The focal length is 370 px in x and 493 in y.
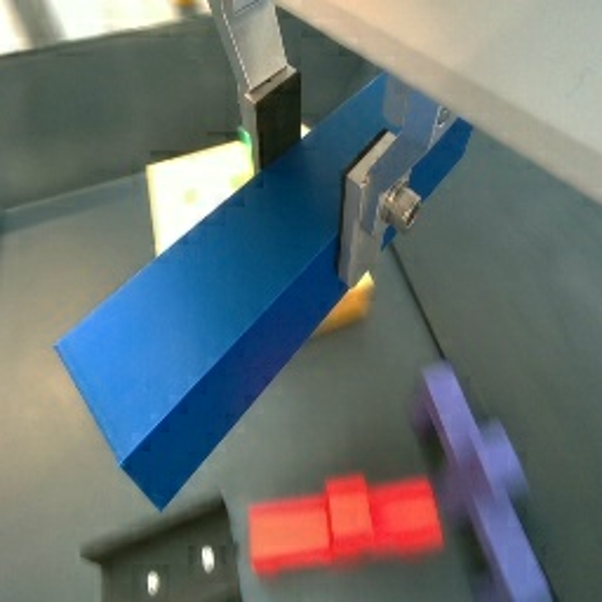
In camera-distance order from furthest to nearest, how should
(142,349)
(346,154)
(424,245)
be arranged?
1. (424,245)
2. (346,154)
3. (142,349)

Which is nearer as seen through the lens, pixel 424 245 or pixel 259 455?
pixel 259 455

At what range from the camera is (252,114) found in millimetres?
151

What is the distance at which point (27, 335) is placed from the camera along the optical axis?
0.452 metres

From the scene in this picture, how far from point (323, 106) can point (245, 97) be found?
19.66 inches

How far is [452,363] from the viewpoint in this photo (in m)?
0.430

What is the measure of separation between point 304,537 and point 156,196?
364mm

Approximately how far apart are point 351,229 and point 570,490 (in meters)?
0.344

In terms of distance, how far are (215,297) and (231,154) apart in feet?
1.406

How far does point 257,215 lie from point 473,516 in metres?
0.288

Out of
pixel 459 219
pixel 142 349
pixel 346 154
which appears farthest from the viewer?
pixel 459 219

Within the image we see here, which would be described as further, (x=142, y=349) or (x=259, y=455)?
(x=259, y=455)

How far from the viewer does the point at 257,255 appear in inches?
5.30

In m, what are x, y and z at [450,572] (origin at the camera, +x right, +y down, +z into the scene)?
(0.147, 0.193, 0.343)

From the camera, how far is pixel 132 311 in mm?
122

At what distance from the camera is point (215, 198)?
18.94 inches

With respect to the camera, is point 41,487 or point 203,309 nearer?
point 203,309

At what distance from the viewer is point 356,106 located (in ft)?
0.589

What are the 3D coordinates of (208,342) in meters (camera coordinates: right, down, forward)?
(-0.027, 0.010, 0.116)

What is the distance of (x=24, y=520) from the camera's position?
0.360 m

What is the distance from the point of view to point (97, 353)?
0.375 ft

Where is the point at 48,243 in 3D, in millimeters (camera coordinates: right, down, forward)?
(-350, -61, 517)

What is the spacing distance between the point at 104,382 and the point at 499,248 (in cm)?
41.5
